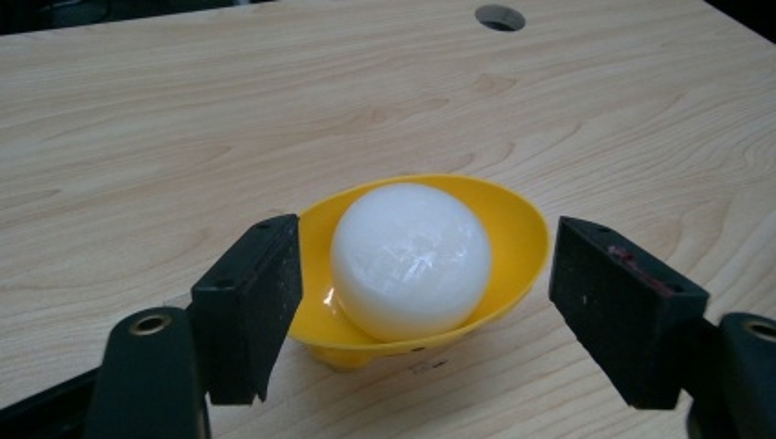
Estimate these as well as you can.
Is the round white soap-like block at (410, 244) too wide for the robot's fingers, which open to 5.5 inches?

no

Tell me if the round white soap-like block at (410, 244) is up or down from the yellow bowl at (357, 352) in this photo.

up

